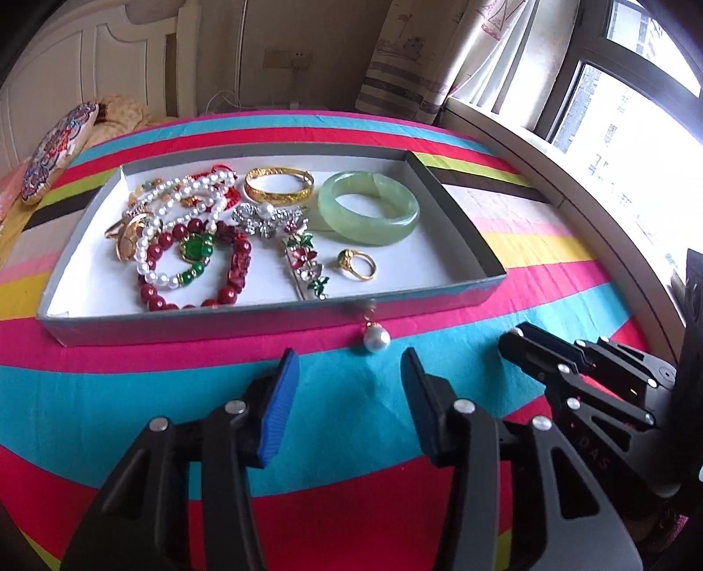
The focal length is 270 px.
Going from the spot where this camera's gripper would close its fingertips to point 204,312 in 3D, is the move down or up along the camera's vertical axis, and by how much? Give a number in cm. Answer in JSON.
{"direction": "up", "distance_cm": 2.5}

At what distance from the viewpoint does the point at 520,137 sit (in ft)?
1.280

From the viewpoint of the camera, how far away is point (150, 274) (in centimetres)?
12.1

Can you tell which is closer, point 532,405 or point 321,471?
point 321,471

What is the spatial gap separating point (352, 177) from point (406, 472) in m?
0.204

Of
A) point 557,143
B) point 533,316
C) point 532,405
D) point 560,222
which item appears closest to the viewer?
point 532,405

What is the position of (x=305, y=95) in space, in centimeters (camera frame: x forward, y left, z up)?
(84.6, 17.5, 75.3)

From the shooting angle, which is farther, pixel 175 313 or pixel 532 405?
pixel 532 405

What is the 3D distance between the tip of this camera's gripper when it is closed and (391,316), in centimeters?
3.4

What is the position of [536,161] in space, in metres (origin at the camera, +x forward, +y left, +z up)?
(0.373, -0.344, 0.237)

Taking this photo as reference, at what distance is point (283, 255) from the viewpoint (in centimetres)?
16.5

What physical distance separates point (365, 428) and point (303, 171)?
20.7 centimetres

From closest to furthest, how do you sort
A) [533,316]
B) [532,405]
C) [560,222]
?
[532,405]
[533,316]
[560,222]

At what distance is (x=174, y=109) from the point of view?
2.220 feet

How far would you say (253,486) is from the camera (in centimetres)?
8.7

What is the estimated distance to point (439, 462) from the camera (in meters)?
0.065

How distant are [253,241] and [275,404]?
0.117 m

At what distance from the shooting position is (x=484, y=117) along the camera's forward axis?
1.507 feet

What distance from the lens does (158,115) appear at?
0.661m

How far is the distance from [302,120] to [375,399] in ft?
1.272

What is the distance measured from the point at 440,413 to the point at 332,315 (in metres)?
0.071

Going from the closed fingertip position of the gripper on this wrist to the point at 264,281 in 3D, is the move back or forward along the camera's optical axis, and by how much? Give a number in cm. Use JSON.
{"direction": "forward", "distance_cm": 2.0}

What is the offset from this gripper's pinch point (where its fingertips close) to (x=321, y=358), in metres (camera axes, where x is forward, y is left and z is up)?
(0.000, 0.014, 0.001)

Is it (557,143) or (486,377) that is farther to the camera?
(557,143)

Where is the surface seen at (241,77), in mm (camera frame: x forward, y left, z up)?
(701, 398, 777)

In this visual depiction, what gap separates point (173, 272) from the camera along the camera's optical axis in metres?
0.141

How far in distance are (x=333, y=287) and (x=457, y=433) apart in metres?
0.107
